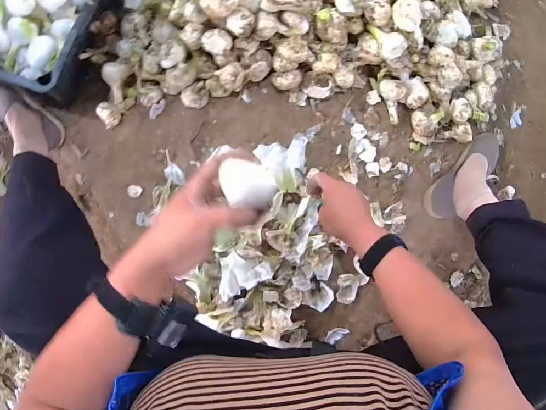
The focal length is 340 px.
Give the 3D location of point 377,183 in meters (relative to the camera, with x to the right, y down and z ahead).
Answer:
(0.200, -0.038, 0.625)

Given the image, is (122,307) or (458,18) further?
(458,18)

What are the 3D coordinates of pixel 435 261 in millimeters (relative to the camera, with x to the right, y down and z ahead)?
(343, 121, 644)

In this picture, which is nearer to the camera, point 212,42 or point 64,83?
point 212,42

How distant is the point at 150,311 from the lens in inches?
11.74

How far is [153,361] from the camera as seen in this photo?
0.33 meters

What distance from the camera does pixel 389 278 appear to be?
0.36m

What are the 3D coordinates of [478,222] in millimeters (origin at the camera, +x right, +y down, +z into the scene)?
(335, 34, 474)

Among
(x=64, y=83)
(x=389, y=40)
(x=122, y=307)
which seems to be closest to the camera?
(x=122, y=307)

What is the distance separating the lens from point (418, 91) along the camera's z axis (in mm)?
558

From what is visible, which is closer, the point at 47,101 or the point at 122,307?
the point at 122,307

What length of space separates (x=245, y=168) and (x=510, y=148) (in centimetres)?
67.2

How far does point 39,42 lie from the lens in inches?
14.96

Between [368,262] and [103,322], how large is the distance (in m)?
0.30

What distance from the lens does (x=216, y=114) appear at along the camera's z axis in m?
0.59

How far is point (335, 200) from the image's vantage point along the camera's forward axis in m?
0.43

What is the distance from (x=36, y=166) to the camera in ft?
1.59

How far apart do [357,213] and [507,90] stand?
559mm

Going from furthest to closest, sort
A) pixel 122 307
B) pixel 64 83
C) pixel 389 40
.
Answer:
pixel 64 83 > pixel 389 40 > pixel 122 307

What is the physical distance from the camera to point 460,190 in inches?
21.73

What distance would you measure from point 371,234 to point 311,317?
318 mm

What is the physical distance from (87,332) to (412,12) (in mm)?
590

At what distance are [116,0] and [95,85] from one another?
0.580 ft
